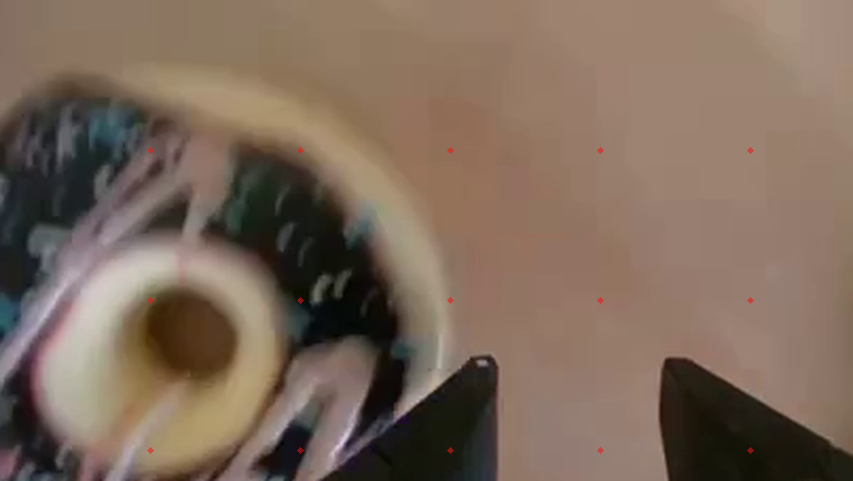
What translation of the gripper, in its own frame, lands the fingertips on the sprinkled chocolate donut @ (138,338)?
Left: 68 millimeters, up: 11 millimeters, back: 4 millimeters

